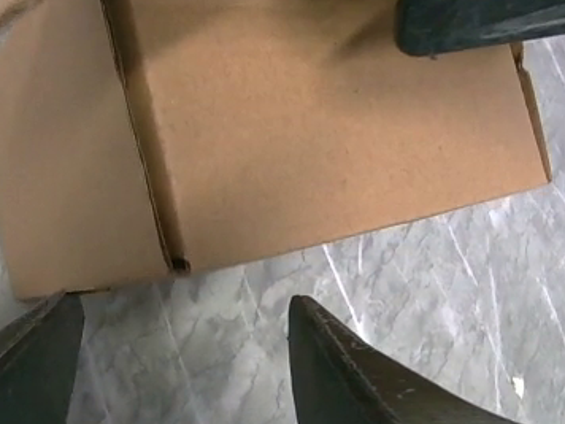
Measure the gap from the fingertips to the box located at (200,99). I need it in metres. No need to be exact. Digits only. 0.06
